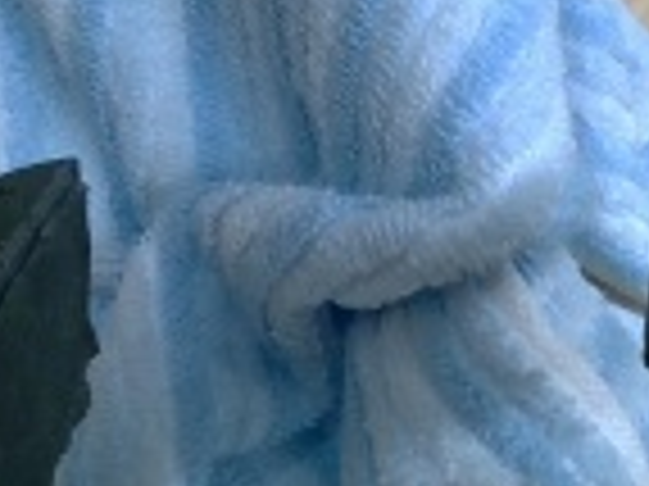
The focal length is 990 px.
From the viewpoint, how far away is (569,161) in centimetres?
11.8

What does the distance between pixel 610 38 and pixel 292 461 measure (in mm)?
93

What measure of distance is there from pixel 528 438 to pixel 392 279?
0.025 metres

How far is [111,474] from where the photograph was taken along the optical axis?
0.455 feet

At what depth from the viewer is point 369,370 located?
5.12 inches

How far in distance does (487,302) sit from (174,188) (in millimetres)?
54

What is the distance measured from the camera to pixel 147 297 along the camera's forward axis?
14.2 centimetres

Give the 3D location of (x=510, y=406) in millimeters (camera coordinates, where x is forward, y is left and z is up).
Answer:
(119, -22, -19)

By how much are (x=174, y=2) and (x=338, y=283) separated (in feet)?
0.175

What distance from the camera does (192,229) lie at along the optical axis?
142mm

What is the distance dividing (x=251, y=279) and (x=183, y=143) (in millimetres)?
28

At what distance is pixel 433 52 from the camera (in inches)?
4.66

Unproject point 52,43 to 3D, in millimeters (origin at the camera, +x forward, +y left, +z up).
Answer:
(152, 43, 32)

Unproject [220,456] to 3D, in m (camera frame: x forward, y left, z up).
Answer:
(0.145, 0.015, -0.031)

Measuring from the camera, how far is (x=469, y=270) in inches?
4.63

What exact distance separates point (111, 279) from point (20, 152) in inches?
0.99

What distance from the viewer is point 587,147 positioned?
185 mm

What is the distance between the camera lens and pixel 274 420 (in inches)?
5.87
